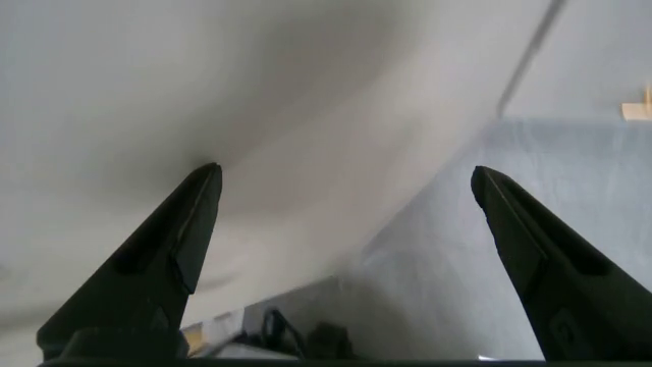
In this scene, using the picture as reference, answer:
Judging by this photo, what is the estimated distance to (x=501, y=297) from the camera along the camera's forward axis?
2.017 feet

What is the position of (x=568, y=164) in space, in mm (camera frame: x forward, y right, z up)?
(630, 464, 37)

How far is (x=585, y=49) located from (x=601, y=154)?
358 mm

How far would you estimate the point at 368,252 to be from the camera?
70.8 centimetres

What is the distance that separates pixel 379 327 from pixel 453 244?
0.734ft

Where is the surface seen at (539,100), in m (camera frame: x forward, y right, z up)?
(0.486, 0.315, 0.123)

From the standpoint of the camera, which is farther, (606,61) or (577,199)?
(577,199)

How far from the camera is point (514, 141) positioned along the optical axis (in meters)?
0.660

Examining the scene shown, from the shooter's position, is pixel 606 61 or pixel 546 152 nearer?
pixel 606 61

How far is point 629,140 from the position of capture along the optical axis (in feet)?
1.996

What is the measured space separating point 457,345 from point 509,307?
0.387ft

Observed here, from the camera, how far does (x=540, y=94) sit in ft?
1.541

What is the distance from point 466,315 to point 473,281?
6.4 cm

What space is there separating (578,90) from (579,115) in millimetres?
97

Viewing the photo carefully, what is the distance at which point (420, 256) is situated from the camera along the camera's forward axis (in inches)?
26.30

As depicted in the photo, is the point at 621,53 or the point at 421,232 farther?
the point at 421,232

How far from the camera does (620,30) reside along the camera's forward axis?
325 millimetres

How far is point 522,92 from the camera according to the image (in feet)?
1.549

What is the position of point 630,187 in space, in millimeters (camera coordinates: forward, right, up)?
(598, 551, -5)

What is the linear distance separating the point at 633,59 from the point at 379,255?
0.486m

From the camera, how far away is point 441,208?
673mm
